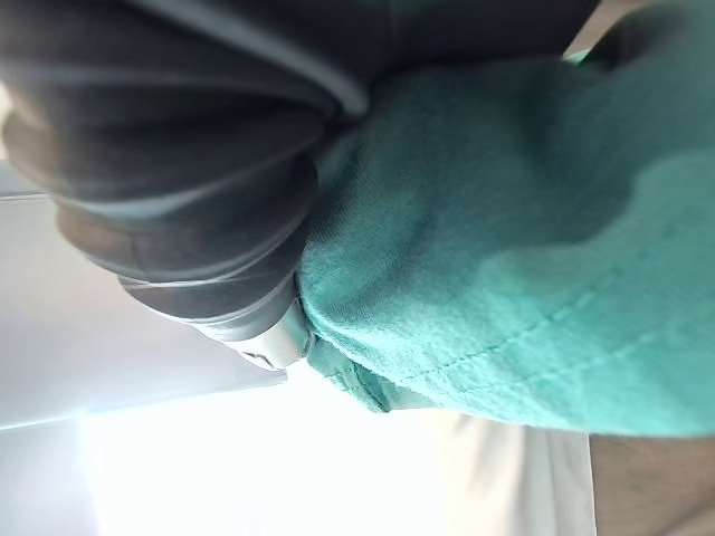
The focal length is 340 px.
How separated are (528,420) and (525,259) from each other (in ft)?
0.125

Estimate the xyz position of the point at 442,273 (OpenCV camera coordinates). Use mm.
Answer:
(19, -2, 69)

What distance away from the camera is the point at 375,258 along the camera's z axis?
0.072 metres

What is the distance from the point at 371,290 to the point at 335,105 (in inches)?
1.47

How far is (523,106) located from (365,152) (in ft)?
0.098

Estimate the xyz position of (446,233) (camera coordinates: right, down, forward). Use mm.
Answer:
(19, -9, 67)

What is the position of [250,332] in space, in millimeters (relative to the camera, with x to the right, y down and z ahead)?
(-24, 13, 84)

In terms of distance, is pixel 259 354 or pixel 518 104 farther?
pixel 259 354

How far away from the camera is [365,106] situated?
63 millimetres

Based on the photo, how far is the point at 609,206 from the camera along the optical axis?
5.5cm

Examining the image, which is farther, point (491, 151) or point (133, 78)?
point (491, 151)

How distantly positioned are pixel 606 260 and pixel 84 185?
7.7cm

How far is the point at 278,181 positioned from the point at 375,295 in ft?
0.103

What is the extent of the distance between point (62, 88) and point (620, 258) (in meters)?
0.077

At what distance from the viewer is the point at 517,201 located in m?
0.061

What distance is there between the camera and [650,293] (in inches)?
1.98

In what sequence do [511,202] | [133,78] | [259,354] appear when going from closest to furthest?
[133,78], [511,202], [259,354]

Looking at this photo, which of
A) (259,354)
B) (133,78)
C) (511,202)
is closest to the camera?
(133,78)

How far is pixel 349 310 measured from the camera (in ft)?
0.261

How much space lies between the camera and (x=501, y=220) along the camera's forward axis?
0.061 m

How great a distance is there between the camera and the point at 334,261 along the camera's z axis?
7.5cm

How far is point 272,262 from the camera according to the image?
68 mm

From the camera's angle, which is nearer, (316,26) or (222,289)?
(316,26)
